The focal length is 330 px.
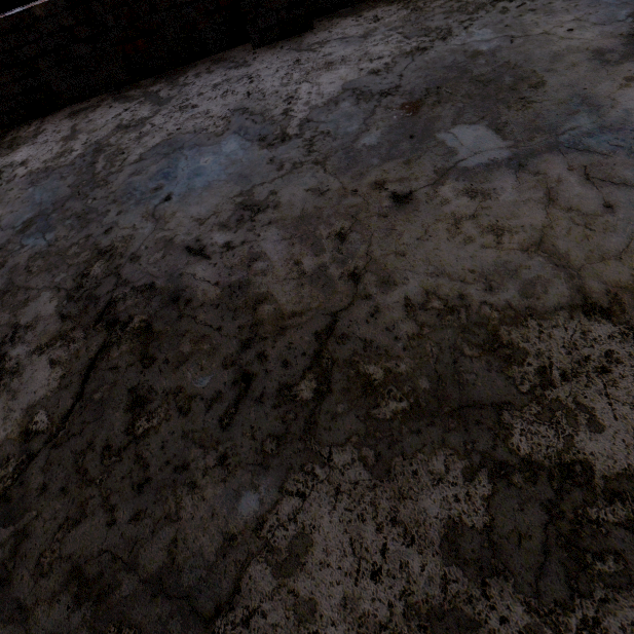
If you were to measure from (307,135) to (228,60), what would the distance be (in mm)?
1619

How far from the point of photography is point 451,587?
3.31 ft

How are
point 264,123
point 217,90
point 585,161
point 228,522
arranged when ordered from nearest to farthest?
1. point 228,522
2. point 585,161
3. point 264,123
4. point 217,90

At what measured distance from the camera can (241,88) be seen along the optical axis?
2.77 meters

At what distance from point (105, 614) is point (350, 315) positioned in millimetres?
1416

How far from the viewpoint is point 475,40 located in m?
2.47

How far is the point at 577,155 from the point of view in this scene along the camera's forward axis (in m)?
1.75

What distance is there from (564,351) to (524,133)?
1.36 metres

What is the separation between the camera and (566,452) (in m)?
1.12

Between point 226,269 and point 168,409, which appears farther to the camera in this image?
point 226,269

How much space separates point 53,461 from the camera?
1.43 m

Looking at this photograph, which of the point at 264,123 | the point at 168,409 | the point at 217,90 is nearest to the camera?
the point at 168,409

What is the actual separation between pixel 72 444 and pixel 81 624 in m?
0.66

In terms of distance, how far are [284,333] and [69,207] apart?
205 centimetres

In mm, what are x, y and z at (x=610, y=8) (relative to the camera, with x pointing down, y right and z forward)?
(-2185, 2081, 2351)

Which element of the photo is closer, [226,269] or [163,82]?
[226,269]

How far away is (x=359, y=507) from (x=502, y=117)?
2.27 m

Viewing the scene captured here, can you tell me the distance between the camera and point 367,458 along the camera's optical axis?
1.22 meters

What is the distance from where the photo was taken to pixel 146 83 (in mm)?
3166

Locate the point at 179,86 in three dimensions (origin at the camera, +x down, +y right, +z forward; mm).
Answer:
(-2122, -1271, 3003)

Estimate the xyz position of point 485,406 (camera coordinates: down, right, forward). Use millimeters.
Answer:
(333, 628, 1238)

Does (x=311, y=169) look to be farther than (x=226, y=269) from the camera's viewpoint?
Yes

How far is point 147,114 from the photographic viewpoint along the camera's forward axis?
2853 millimetres
